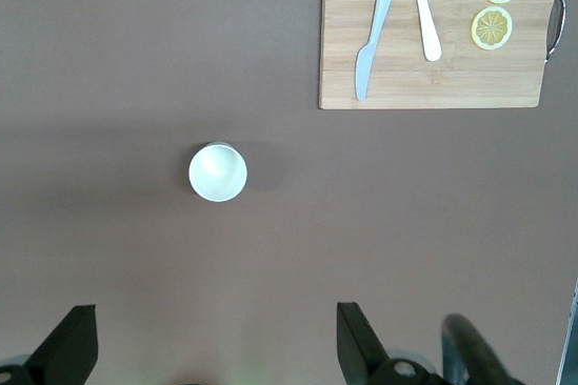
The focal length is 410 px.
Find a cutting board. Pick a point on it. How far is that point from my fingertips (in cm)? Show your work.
Where the fingertips would meet: at (216, 309), depth: about 16.4 cm
Cutting board: at (471, 76), depth: about 59.6 cm
Ahead = object depth - fingertip depth = 59.6 - 16.4 = 43.2 cm
Right of the fingertips: about 34.6 cm
Down from the fingertips: about -18.6 cm
Straight-line distance = sqrt(ahead^2 + right^2 + down^2) = sqrt(43.2^2 + 34.6^2 + (-18.6)^2) = 58.4 cm
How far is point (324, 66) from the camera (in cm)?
58.2
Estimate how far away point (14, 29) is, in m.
0.56
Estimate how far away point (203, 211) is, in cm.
63.2
